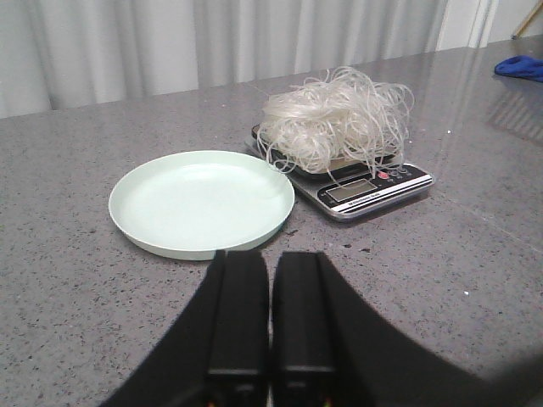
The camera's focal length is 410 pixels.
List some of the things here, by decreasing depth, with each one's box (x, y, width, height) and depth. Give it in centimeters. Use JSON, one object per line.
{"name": "blue cloth", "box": [495, 55, 48, 27], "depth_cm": 88.3}
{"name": "white noodle bundle", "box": [257, 67, 156, 109], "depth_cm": 43.7}
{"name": "white plate", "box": [109, 151, 185, 109], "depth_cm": 43.4}
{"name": "digital scale", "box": [246, 126, 189, 96], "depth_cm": 42.9}

